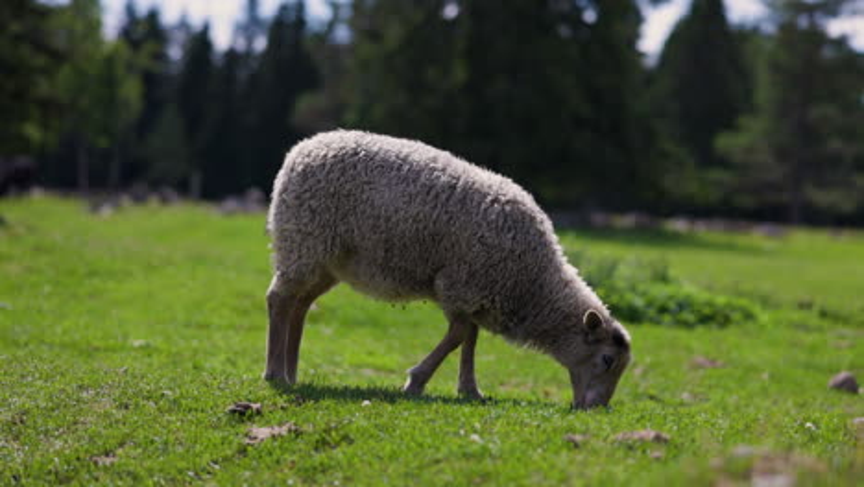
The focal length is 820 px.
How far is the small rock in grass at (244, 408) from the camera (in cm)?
742.2
